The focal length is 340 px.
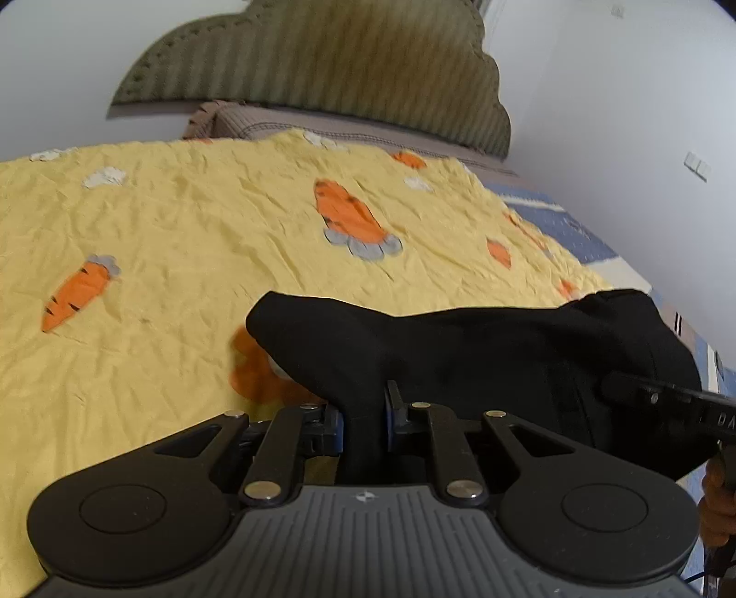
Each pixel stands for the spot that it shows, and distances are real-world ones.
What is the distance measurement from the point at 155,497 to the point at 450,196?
0.750 metres

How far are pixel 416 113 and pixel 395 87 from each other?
0.205m

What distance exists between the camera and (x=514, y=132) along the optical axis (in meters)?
1.976

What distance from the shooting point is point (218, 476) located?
0.215 feet

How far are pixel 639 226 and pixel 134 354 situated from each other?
2.214 m

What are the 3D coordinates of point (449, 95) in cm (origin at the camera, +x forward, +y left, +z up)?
(146.0, -42.7, 106.3)

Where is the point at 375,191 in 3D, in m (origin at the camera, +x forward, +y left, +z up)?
(0.561, -0.018, 0.195)

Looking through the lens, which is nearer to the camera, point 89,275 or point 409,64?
point 89,275

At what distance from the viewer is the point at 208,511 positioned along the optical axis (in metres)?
0.050

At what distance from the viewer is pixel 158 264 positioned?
0.909 feet

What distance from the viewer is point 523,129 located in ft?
6.366

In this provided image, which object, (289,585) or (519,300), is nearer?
(289,585)

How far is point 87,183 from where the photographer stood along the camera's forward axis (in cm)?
32.6

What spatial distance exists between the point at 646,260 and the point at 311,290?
2037 mm

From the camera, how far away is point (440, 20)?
1.110 m

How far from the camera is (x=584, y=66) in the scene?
143.0cm

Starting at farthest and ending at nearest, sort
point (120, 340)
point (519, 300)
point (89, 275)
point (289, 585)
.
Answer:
1. point (519, 300)
2. point (89, 275)
3. point (120, 340)
4. point (289, 585)

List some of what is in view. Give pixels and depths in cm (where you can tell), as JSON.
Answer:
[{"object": "yellow carrot-print bedcover", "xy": [184, 230], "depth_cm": 32.4}, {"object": "green ribbed headboard", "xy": [322, 60], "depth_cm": 104.4}, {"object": "blue sheet", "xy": [566, 230]}]
